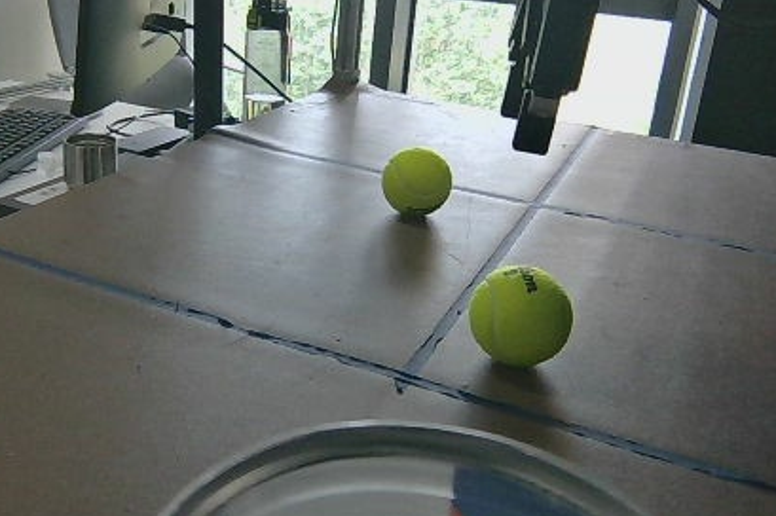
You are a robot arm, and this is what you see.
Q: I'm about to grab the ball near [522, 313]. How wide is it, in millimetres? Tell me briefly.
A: About 65 mm.
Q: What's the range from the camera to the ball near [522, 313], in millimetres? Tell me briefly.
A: Its depth is about 566 mm.
